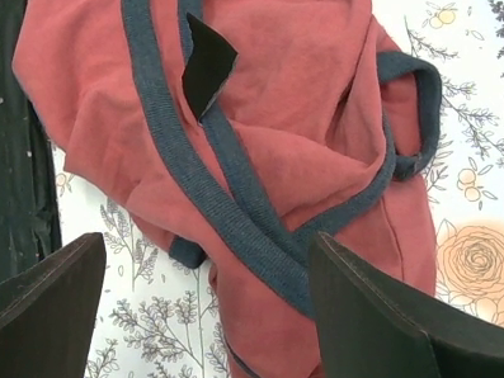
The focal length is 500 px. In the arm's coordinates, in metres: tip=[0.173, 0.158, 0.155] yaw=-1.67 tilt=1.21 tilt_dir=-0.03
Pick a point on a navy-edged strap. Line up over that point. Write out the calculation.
Navy-edged strap: pixel (254, 249)
Spot straight below the gripper: (232, 275)
Offset right in the image ~ 0.009 m
Offset up in the image ~ 0.011 m
Image right, in the arm's axes = (cos(yaw), sin(yaw)) = (cos(-1.67), sin(-1.67)) = (-0.099, -0.995)
Image up, in the arm's axes = (-sin(yaw), cos(yaw)) = (0.995, -0.099)
Move = offset right * image right + offset up * image up = 0.009 * (-0.099, -0.995) + 0.011 * (0.995, -0.099) = (0.010, -0.010) m
Target = tip + move = (0.173, 0.158) + (0.010, -0.010) = (0.183, 0.148) m
Distance to move = sqrt(0.010**2 + (-0.010)**2) = 0.014 m
Already lined up (within 0.02 m)? 0.014 < 0.02, so yes
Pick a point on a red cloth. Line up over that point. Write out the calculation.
Red cloth: pixel (302, 99)
Spot straight below the gripper: (232, 275)
Offset right in the image ~ 0.033 m
Offset up in the image ~ 0.086 m
Image right, in the arm's axes = (cos(yaw), sin(yaw)) = (cos(-1.67), sin(-1.67)) = (-0.099, -0.995)
Image up, in the arm's axes = (-sin(yaw), cos(yaw)) = (0.995, -0.099)
Move = offset right * image right + offset up * image up = 0.033 * (-0.099, -0.995) + 0.086 * (0.995, -0.099) = (0.082, -0.041) m
Target = tip + move = (0.173, 0.158) + (0.082, -0.041) = (0.255, 0.117) m
Distance to move = sqrt(0.082**2 + (-0.041)**2) = 0.092 m
Already lined up (within 0.02 m)? 0.092 >= 0.02, so no
